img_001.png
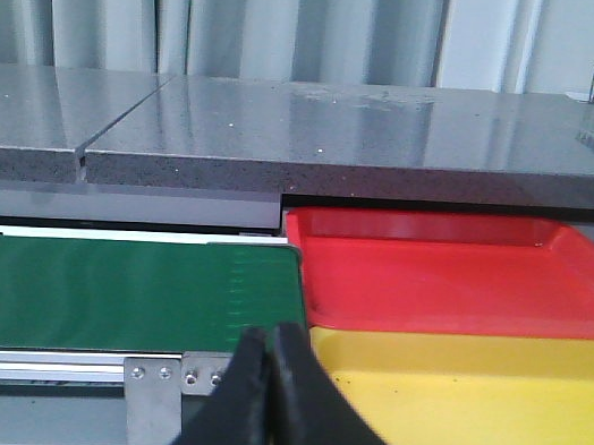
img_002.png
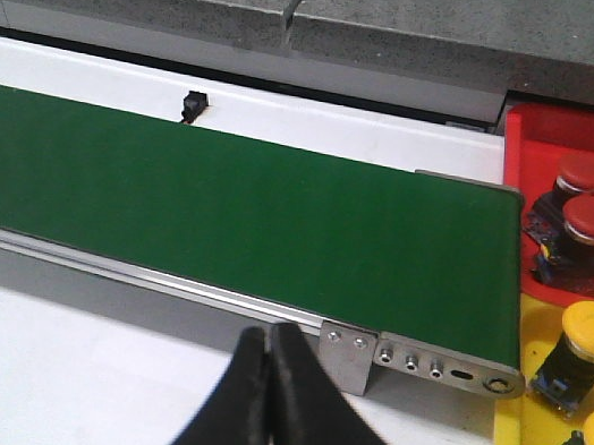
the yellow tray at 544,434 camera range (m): 0.358
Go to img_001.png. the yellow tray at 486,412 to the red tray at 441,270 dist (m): 0.214
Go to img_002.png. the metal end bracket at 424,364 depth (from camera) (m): 0.321
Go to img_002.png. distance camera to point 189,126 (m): 0.450
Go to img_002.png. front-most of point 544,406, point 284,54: point 544,406
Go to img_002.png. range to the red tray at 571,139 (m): 0.561
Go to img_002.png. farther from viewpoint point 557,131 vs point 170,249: point 557,131
